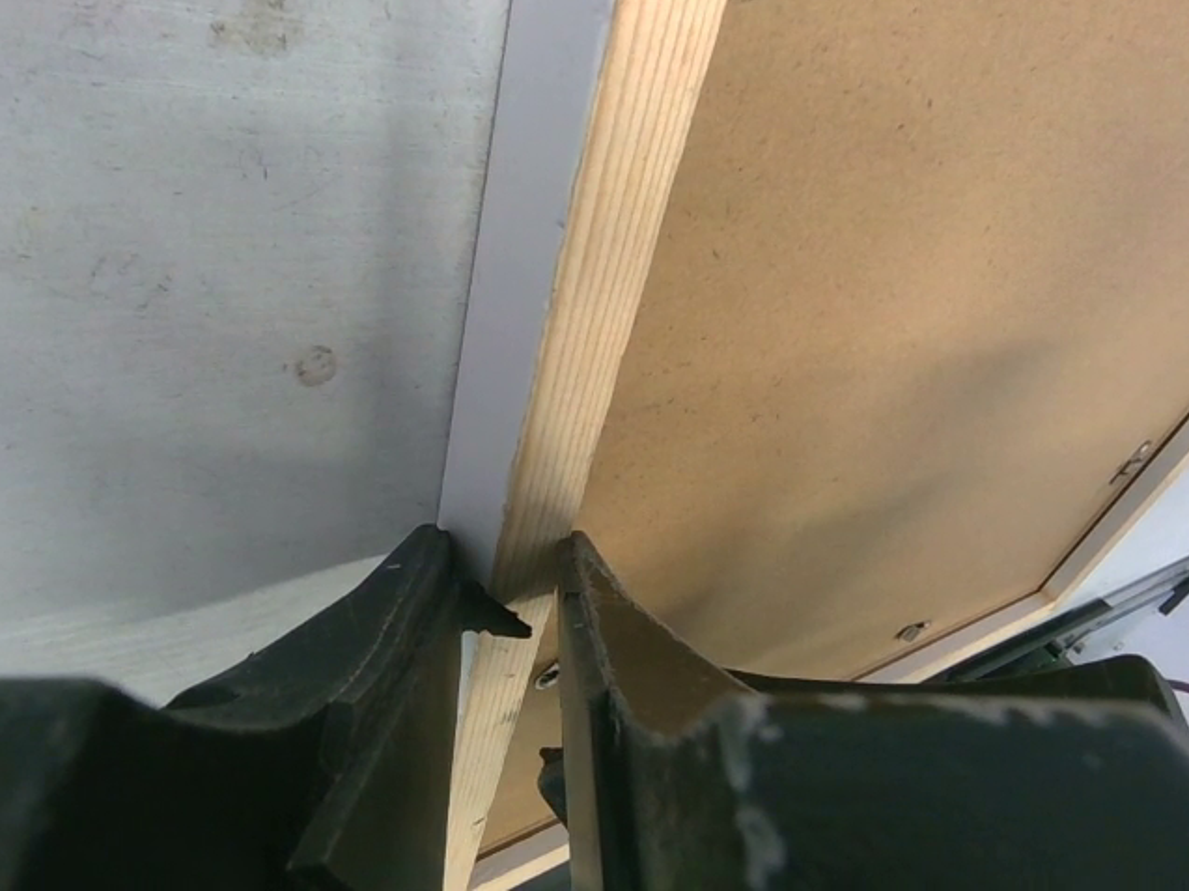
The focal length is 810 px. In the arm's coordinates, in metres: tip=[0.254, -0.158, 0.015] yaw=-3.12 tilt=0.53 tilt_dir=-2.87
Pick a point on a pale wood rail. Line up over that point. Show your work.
Pale wood rail: at (624, 238)
Where the gripper would land: (505, 544)
Gap right in the image ≈ 0.014 m
Gap up in the image ≈ 0.063 m
Image right, in the arm's axes = (cos(yaw), sin(yaw)) = (cos(-3.12), sin(-3.12)) = (-1.000, -0.022)
Image up, in the arm's axes = (-sin(yaw), cos(yaw)) = (0.022, -1.000)
Move = gap right × image right + gap up × image up = 0.014 × (-1.000, -0.022) + 0.063 × (0.022, -1.000) = (-0.013, -0.063) m
New position = tip + move = (0.254, -0.158) + (-0.013, -0.063) = (0.241, -0.221) m
Length of the move = √((-0.013)² + (-0.063)²) = 0.064 m
Lined up before moving (within 0.02 m)? 0.064 ≥ 0.02, so no
